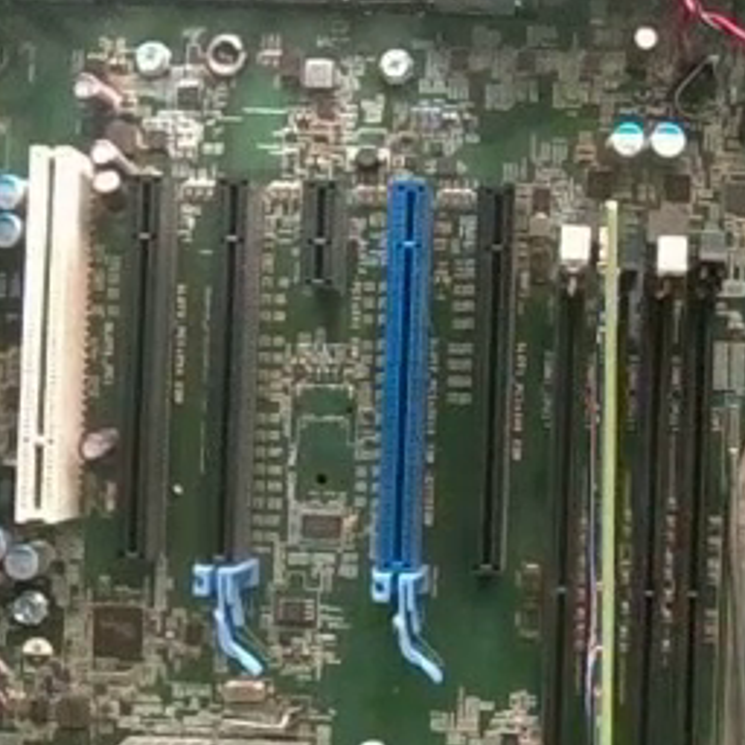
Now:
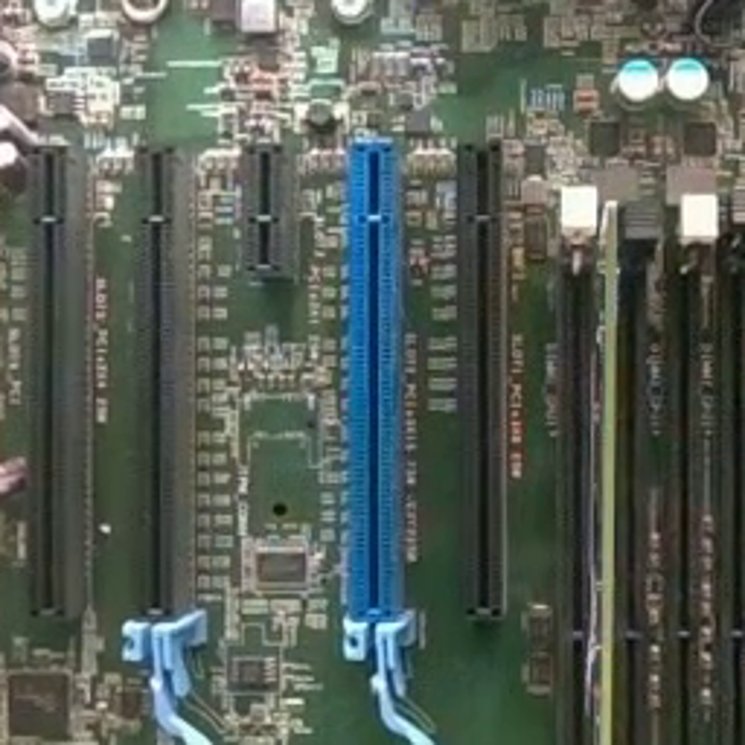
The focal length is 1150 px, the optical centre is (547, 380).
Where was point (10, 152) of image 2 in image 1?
[113, 179]
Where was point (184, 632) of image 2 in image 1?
[242, 575]
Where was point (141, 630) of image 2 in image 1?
[207, 571]
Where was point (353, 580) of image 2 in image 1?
[380, 538]
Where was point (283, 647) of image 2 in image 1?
[320, 592]
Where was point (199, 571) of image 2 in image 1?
[254, 527]
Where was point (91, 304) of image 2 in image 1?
[173, 304]
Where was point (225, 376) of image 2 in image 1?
[281, 368]
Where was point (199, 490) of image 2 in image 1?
[256, 461]
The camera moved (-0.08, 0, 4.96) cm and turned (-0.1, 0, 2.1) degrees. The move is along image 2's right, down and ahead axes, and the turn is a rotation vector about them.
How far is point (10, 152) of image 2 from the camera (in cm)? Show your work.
Match in image 1: (113, 179)
Lens distortion: small
Corrected for the turn = (113, 179) rotated by (0.1, 0, -2.1) degrees = (106, 193)
Disparity in x = 106 - 10 = 96 px
Pixels from centre = 106 - 547 = -441 px
Depth = (focal length * move right - pixels from centre * move ahead) / disparity = (1150 * (-0.08) - (-441) * 4.96) / 96 = (-92 - (-2187.36)) / 96 = 2095.36 / 96 = 21.8 cm
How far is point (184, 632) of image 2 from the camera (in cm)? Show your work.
Match in image 1: (242, 575)
Lens distortion: small
Corrected for the turn = (242, 575) rotated by (0.1, 0, -2.1) degrees = (249, 584)
Disparity in x = 249 - 184 = 65 px
Pixels from centre = 249 - 547 = -298 px
Depth = (focal length * move right - pixels from centre * move ahead) / disparity = (1150 * (-0.08) - (-298) * 4.96) / 65 = (-92 - (-1478.08)) / 65 = 1386.08 / 65 = 21.3 cm
